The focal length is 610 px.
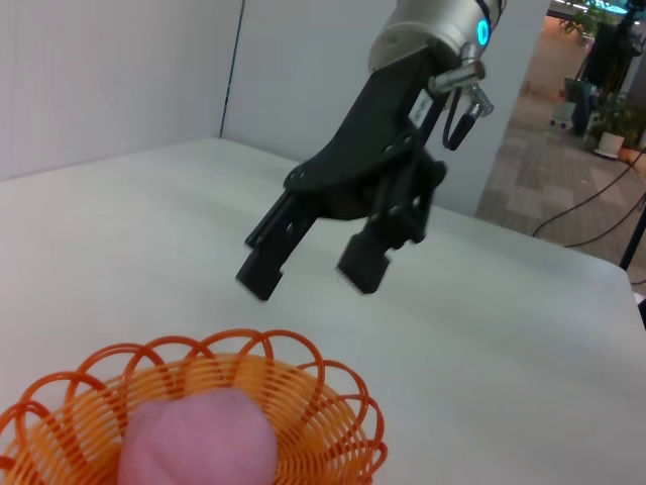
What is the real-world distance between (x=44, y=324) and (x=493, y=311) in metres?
0.340

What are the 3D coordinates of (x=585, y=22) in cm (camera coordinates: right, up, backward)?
(171.7, 141.9, -395.3)

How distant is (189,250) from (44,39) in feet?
0.711

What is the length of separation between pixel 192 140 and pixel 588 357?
531 millimetres

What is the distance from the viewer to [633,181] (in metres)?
3.680

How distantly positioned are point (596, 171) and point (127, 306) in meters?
3.839

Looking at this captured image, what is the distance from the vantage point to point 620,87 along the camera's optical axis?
3.865 metres

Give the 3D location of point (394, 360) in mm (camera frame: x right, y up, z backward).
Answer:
(51, -75, -404)

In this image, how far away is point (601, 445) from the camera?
14.44 inches

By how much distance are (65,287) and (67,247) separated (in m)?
0.061

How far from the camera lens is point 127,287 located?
0.417 metres

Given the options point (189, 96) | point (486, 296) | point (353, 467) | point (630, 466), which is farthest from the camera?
point (189, 96)

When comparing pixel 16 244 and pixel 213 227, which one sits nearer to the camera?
pixel 16 244

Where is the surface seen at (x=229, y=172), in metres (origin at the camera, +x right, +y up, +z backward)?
(-0.101, 0.085, -0.716)

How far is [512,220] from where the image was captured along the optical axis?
2.466 metres

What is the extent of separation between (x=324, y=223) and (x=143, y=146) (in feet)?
0.772

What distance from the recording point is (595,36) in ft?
12.812

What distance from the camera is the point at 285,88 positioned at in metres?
0.804

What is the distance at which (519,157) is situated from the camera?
361.8 cm

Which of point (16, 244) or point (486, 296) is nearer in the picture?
point (16, 244)

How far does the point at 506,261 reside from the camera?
2.088 ft

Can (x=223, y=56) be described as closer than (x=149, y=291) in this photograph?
No

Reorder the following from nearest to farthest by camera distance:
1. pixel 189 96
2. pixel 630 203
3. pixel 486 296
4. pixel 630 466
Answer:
pixel 630 466, pixel 486 296, pixel 189 96, pixel 630 203
